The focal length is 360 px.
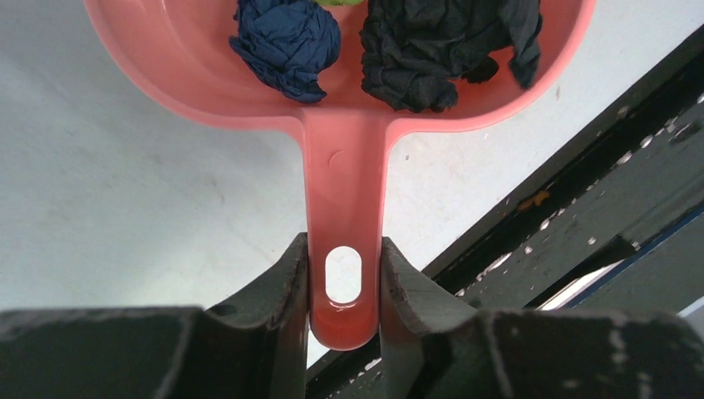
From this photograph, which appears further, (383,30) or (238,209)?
(238,209)

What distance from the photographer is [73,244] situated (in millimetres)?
191

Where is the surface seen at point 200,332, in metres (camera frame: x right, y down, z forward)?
(-0.015, 0.013, 0.036)

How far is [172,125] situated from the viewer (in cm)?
17.2

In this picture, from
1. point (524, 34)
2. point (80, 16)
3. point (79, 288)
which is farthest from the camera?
point (79, 288)

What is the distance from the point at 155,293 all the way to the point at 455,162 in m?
0.185

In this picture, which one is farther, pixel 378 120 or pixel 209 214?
pixel 209 214

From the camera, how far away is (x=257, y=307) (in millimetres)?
77

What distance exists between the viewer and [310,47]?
10.8cm

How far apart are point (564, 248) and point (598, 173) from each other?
0.048 meters

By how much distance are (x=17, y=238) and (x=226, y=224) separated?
0.357 feet

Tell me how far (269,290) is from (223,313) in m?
0.019

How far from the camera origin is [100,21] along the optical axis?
0.094m

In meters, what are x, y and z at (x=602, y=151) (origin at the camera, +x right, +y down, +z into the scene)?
(0.138, -0.026, 0.194)

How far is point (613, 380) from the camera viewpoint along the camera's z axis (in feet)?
0.103

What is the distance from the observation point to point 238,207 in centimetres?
19.0

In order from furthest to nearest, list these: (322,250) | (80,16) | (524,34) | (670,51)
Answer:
(670,51) > (80,16) > (322,250) > (524,34)

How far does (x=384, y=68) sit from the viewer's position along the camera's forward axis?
109 millimetres

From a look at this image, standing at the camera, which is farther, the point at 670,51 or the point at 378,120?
the point at 670,51

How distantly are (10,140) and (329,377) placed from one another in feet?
0.726

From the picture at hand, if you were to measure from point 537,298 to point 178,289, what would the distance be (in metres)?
0.218

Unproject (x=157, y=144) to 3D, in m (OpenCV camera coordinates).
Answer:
(-0.096, -0.027, 0.175)

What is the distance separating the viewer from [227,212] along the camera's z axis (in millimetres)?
190
